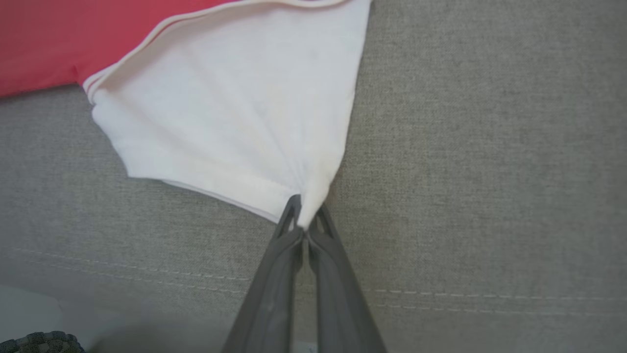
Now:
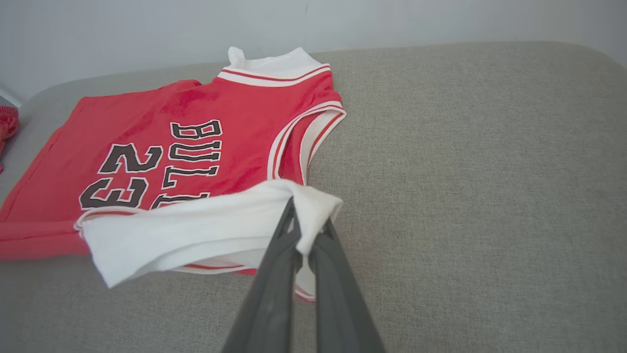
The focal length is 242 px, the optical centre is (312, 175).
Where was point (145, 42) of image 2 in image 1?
out of view
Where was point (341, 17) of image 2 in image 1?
out of view
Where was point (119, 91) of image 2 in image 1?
out of view
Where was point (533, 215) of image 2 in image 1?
out of view
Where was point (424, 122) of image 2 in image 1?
out of view
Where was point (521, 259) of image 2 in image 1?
out of view
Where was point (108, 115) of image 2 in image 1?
out of view
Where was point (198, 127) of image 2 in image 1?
out of view
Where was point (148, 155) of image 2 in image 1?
out of view
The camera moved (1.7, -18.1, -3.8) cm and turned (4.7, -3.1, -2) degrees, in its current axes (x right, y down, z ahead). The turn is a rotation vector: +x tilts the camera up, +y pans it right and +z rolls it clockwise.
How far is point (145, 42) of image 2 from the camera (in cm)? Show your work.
Match in image 1: out of view, so can't triangulate
Estimated depth ≈ 53.9 cm
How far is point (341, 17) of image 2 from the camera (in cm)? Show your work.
Match in image 1: out of view, so can't triangulate
Estimated depth ≈ 43.9 cm
